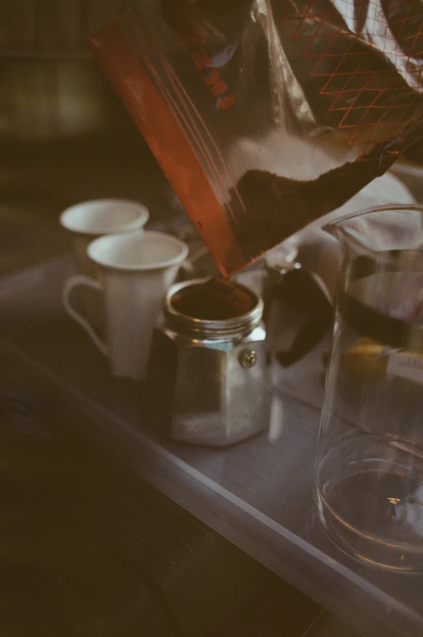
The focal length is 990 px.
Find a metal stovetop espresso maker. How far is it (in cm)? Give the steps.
Pixel: (209, 363)
Endpoints: (207, 444), (213, 277)
Apparent span = sqrt((213 - 207)^2 + (444 - 277)^2) = 167 px
Actual span ≈ 10.6 cm
Distance from the camera = focal length * actual span / apparent span = 990 * 10.6 / 167 = 62.8 cm
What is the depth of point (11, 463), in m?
0.673
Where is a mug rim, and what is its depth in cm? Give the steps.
Pixel: (139, 239)
Endpoints: (87, 251), (188, 250)
Apparent span = sqrt((188 - 87)^2 + (251 - 250)^2) = 101 px
Actual span ≈ 7.1 cm
Distance from the camera = focal length * actual span / apparent span = 990 * 7.1 / 101 = 69.6 cm
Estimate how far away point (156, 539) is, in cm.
62.6
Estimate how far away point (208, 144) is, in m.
0.547
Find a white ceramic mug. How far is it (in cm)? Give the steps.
Pixel: (128, 294)
Endpoints: (112, 374), (141, 232)
Apparent span = sqrt((141 - 112)^2 + (374 - 232)^2) = 145 px
Actual span ≈ 9.9 cm
Distance from the camera = focal length * actual span / apparent span = 990 * 9.9 / 145 = 67.6 cm
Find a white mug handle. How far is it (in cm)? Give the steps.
Pixel: (77, 314)
Endpoints: (72, 276), (105, 355)
Apparent span = sqrt((105 - 72)^2 + (355 - 276)^2) = 86 px
Actual span ≈ 6.1 cm
Distance from the camera = focal length * actual span / apparent span = 990 * 6.1 / 86 = 70.2 cm
